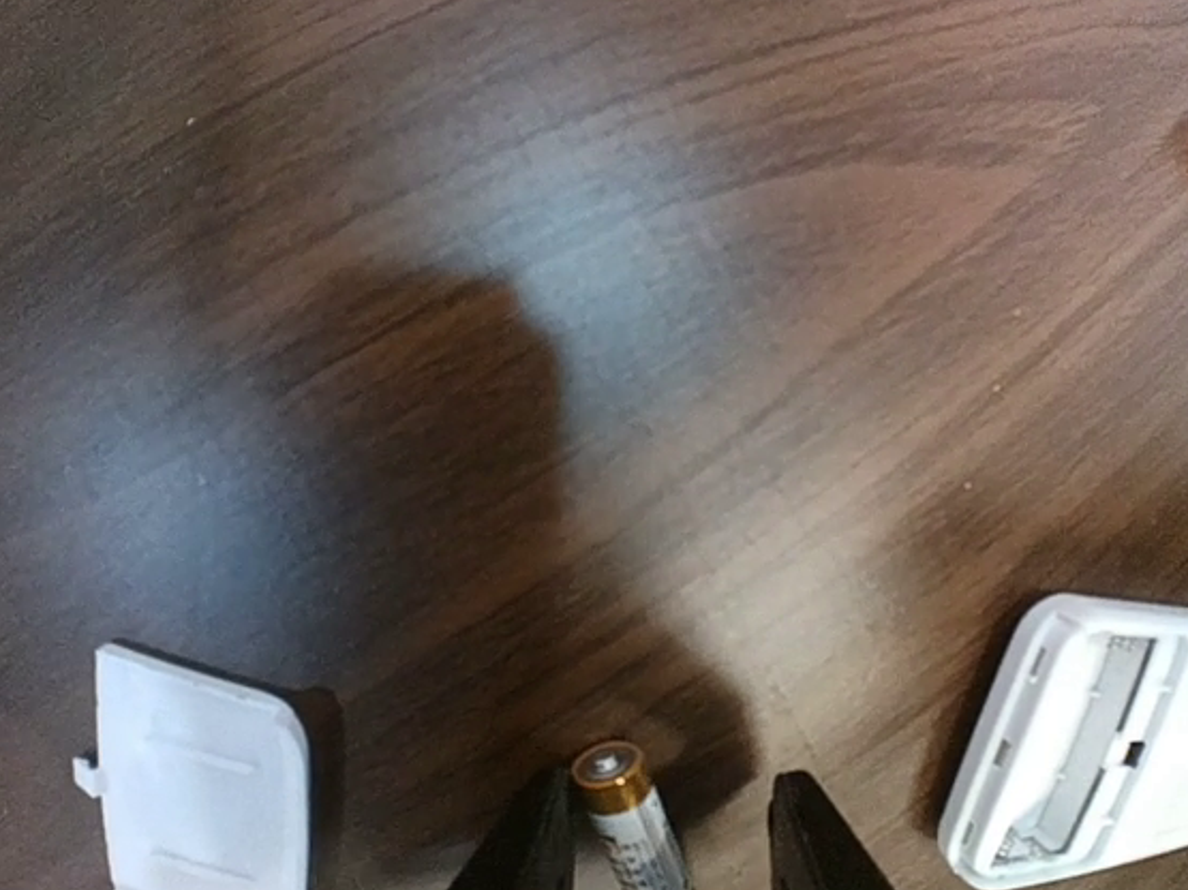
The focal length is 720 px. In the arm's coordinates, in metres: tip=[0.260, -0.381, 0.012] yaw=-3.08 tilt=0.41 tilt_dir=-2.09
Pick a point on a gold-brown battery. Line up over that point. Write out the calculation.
Gold-brown battery: pixel (619, 794)
Spot straight below the gripper: (672, 802)
Error right in the picture ≈ -0.008 m
Error up in the picture ≈ 0.004 m
Picture right, in the arm's axes = (cos(yaw), sin(yaw)) = (cos(-3.08), sin(-3.08)) = (-0.998, -0.062)
Picture up, in the arm's axes = (-sin(yaw), cos(yaw)) = (0.062, -0.998)
Move = error right × picture right + error up × picture up = -0.008 × (-0.998, -0.062) + 0.004 × (0.062, -0.998) = (0.008, -0.003) m
Target = tip + move = (0.260, -0.381) + (0.008, -0.003) = (0.268, -0.384) m
Length of the move = √(0.008² + (-0.003)²) = 0.009 m
Lined up before the move (within 0.02 m)? 0.009 < 0.02, so yes
